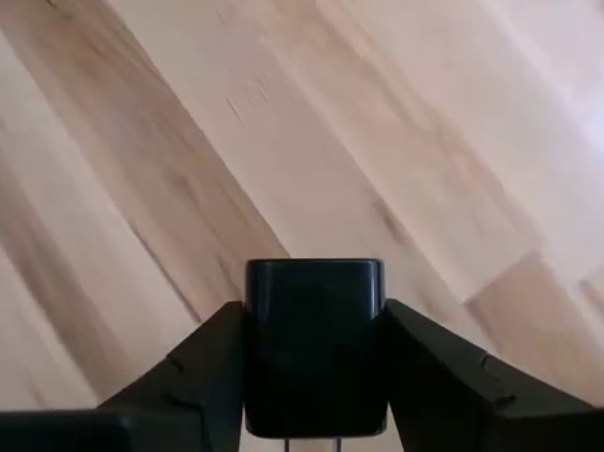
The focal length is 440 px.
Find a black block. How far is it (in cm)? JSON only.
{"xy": [315, 342], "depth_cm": 9.7}
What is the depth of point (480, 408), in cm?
6.0
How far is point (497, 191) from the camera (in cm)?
17.7
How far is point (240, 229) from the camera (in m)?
0.171
